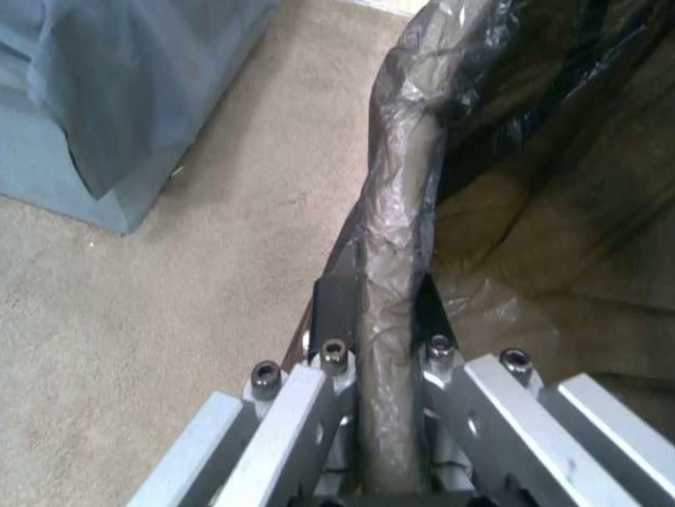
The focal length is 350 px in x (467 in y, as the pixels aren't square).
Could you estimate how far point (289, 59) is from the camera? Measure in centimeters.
That's 82.4 centimeters.

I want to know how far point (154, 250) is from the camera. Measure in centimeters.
It's about 51.7 centimeters away.

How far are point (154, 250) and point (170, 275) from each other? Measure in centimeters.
Looks like 4.8 centimeters.

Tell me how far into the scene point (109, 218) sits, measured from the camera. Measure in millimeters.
507 millimeters, roughly.

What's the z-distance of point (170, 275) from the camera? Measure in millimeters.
The depth is 496 millimeters.

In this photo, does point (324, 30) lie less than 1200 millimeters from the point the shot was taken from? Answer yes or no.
yes

